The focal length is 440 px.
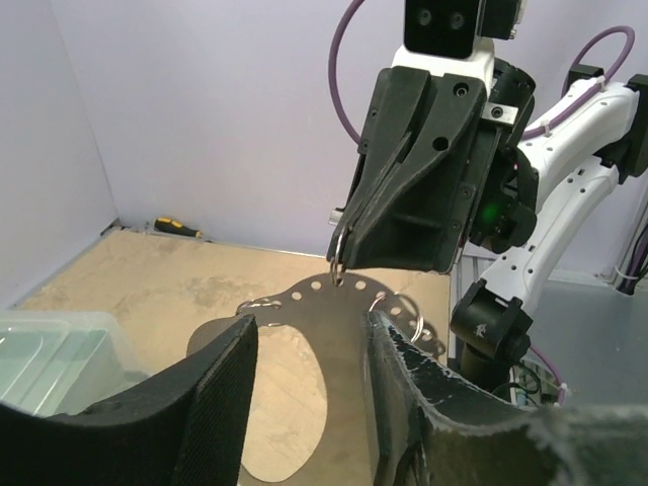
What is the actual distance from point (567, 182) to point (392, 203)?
37.6cm

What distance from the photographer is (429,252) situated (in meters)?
0.227

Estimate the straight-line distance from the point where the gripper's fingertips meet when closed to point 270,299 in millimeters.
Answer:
569

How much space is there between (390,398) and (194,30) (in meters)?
0.792

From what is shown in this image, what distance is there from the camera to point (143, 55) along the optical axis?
0.787 metres

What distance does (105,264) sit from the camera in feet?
2.759

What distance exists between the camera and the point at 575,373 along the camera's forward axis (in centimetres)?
58.7

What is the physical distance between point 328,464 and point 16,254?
646 millimetres

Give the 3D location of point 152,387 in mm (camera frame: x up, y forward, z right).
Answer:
(-28, 84, -33)

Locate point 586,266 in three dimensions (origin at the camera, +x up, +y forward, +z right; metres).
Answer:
(-0.043, 0.772, 0.479)

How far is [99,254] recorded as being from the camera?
0.869m

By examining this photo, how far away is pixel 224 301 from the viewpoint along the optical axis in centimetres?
74.4

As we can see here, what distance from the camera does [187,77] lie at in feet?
2.580

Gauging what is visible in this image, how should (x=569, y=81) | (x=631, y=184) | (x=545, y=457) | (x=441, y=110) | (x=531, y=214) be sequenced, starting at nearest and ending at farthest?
(x=545, y=457) < (x=441, y=110) < (x=531, y=214) < (x=569, y=81) < (x=631, y=184)

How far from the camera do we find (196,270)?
81.8 cm

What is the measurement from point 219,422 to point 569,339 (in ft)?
2.249

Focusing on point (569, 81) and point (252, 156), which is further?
point (252, 156)

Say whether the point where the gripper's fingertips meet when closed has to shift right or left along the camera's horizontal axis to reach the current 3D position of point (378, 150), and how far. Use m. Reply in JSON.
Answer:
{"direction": "right", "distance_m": 0.029}

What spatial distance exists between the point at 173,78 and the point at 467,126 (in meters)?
0.718

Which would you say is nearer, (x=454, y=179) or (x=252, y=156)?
(x=454, y=179)

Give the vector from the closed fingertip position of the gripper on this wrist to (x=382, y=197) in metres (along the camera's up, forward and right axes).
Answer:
(0.045, 0.037, 0.028)

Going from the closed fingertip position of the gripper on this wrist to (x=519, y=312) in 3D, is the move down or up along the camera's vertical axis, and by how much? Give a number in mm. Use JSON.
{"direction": "down", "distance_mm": 52}

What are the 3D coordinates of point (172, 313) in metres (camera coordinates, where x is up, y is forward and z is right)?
(-0.116, 0.720, -0.248)

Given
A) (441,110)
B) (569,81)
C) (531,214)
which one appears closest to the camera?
(441,110)

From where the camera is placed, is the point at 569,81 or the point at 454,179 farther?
the point at 569,81

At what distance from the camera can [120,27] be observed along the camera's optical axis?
77.1 centimetres
